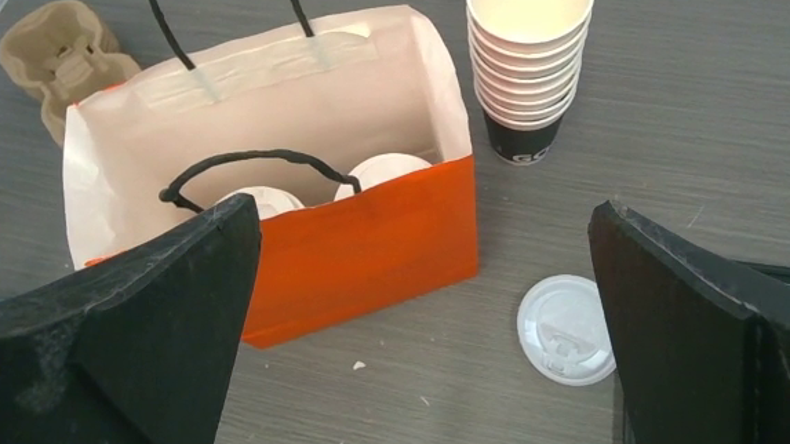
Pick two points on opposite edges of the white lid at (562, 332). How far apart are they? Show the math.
Real span: about 9.1 cm
Edge pixels: (549, 277), (575, 386)
Apparent span = sqrt((575 - 549)^2 + (386 - 277)^2) = 112 px
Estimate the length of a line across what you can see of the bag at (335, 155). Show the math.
Real span: about 22.5 cm
Edge pixels: (142, 72), (474, 216)
Apparent span = sqrt((474 - 142)^2 + (216 - 72)^2) = 362 px
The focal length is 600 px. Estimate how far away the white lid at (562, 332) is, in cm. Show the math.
Distance from the camera = focal length * real span / apparent span = 600 * 9.1 / 112 = 48.8 cm
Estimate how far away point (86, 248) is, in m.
0.312
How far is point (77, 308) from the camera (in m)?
0.079
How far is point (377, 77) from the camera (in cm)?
41.9
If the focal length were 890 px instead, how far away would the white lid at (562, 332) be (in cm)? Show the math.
Distance from the camera = focal length * real span / apparent span = 890 * 9.1 / 112 = 72.3 cm
